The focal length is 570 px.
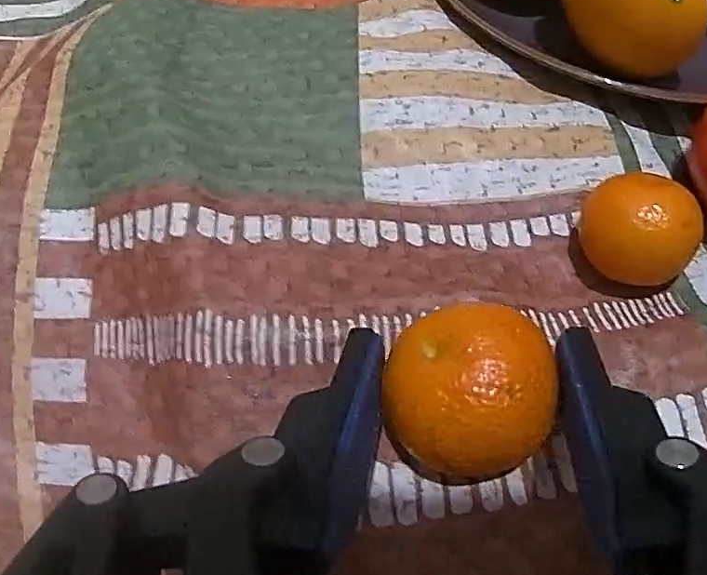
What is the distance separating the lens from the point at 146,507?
78mm

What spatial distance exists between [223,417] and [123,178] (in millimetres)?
79

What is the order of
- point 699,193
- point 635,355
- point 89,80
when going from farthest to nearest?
point 89,80 → point 699,193 → point 635,355

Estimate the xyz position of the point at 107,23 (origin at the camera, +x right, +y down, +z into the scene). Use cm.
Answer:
(-9.8, -9.3, 18.7)

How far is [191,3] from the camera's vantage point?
204 mm

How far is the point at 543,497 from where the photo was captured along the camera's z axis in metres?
0.118

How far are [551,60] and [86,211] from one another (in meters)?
0.161

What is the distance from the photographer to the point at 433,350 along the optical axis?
108 millimetres

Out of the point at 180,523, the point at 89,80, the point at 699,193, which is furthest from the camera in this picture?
the point at 89,80

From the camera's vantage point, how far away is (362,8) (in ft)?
0.679

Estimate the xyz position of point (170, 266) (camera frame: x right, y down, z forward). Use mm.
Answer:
(-50, -4, 150)

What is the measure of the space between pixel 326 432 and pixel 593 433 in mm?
42

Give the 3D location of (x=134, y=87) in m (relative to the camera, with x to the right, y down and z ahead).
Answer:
(-0.075, -0.062, 0.172)

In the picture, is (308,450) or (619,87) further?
(619,87)

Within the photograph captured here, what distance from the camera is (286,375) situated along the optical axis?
13.7 cm

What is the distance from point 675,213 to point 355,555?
115 millimetres

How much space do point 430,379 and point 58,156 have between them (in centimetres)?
14.4

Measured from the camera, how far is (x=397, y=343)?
11.5 cm

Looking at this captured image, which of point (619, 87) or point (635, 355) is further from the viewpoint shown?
point (619, 87)

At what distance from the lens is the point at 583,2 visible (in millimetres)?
153

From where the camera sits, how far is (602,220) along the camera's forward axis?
0.452 ft

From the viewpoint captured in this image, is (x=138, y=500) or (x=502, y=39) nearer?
(x=138, y=500)
